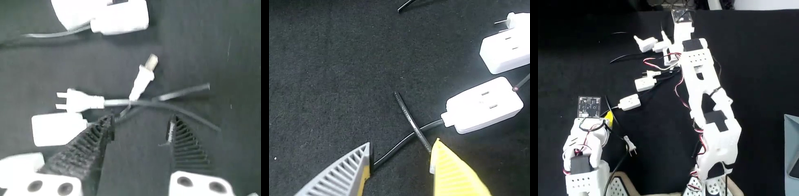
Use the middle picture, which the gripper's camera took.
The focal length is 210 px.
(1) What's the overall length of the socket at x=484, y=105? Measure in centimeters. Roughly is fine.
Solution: About 6 centimeters, I think.
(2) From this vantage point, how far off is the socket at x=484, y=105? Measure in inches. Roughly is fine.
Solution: The socket at x=484, y=105 sits about 6 inches away.
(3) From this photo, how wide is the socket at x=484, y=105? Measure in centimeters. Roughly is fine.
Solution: That'd be about 3 centimeters.
